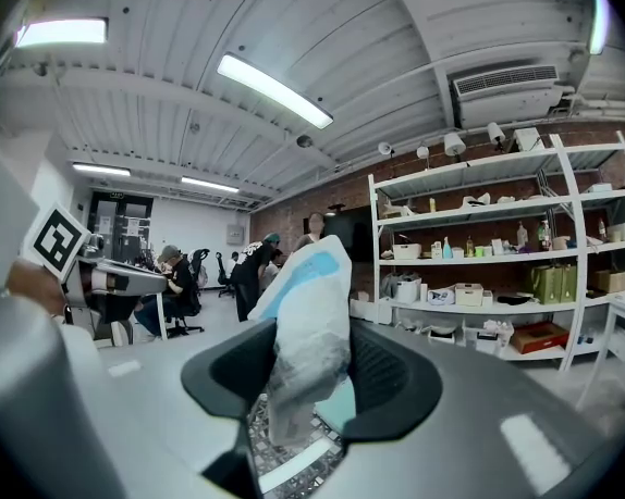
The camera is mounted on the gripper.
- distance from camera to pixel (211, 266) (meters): 4.56
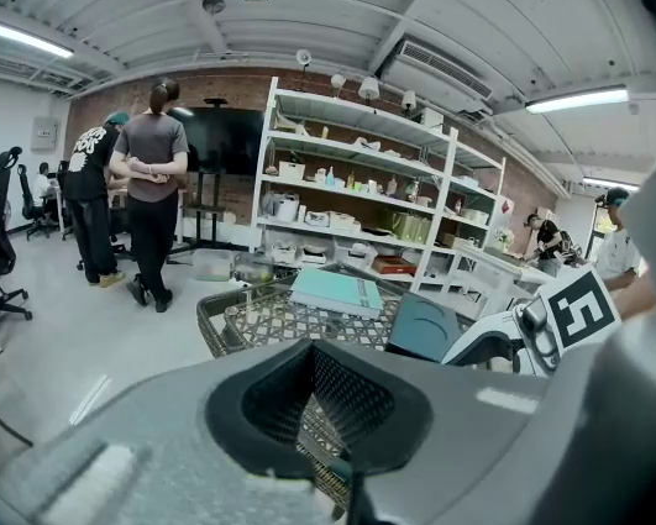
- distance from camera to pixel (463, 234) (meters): 2.69
